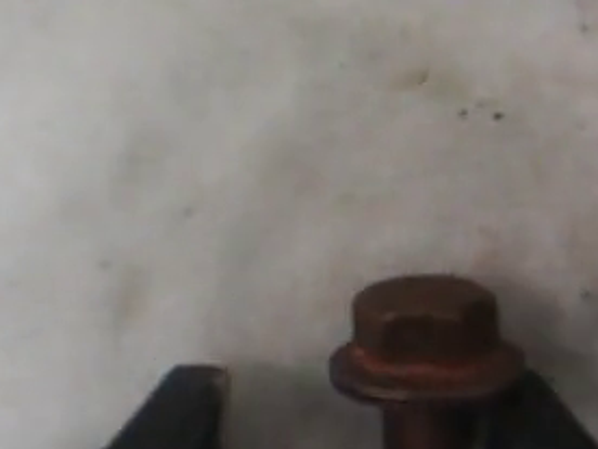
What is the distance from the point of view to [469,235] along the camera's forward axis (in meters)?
0.122

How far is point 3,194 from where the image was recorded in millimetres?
128

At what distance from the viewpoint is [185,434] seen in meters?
0.108

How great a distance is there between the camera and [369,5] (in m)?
0.120

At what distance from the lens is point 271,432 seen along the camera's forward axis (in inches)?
5.05

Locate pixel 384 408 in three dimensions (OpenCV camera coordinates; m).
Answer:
(0.009, 0.020, 0.117)

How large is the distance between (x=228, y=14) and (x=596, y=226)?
0.048 metres

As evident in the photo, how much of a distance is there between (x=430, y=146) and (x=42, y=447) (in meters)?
0.059

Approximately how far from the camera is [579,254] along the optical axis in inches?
4.76

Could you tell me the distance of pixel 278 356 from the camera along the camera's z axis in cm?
12.7

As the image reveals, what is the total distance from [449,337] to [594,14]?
0.039 metres

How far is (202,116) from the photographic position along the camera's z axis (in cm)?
12.4

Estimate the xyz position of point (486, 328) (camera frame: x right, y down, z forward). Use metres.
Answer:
(0.020, 0.011, 0.113)

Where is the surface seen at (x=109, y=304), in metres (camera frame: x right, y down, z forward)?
(-0.022, 0.009, 0.128)

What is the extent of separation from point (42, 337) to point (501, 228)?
56mm

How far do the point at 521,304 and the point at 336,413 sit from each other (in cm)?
2.5

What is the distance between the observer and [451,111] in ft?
0.395

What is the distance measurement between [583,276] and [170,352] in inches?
1.92
